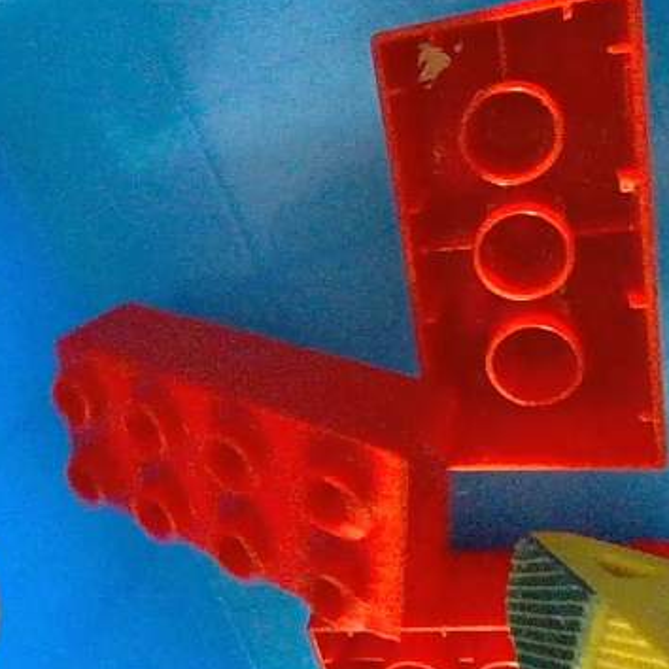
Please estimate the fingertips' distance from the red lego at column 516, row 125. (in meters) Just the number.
0.072
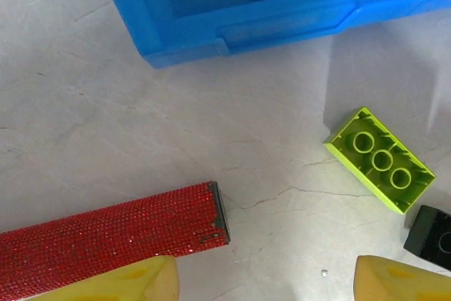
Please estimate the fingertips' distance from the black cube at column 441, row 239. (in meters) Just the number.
0.162
